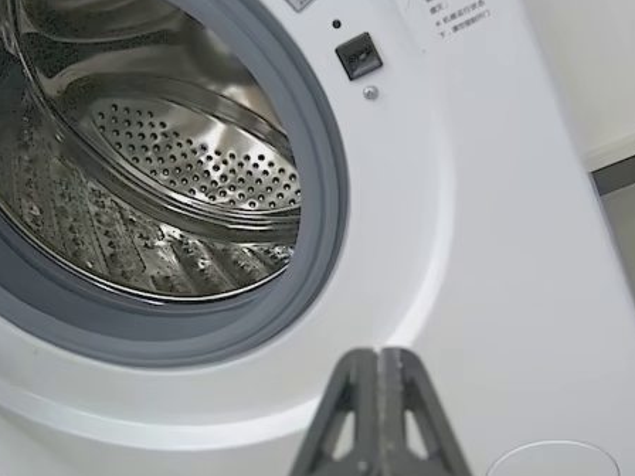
Relative to pixel column 489, row 29, pixel column 184, row 306 is further back by 24.7 centimetres.
From the lens, pixel column 80, row 36 is about 85.6 centimetres away.
The camera is separated from pixel column 319, row 105 by 45.3 centimetres.
The depth of pixel column 271, row 346 is 56.0 centimetres.
Pixel column 503, row 425 has a depth from the camera of 54.5 centimetres.
